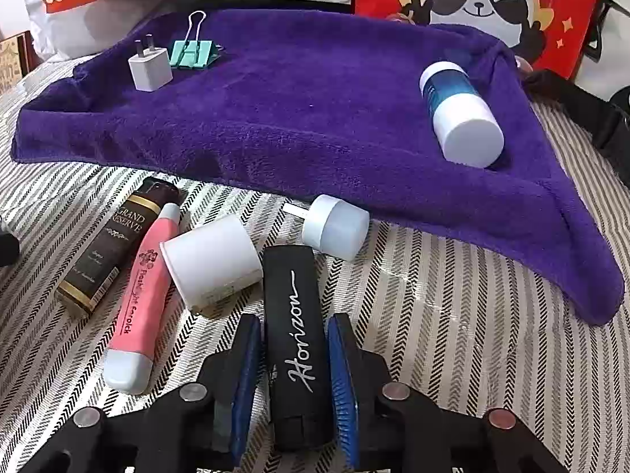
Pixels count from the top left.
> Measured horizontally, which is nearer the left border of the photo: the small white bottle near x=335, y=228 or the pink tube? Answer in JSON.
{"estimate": "the pink tube"}
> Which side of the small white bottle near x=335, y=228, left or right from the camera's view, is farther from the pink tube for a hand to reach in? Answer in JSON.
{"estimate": "right"}
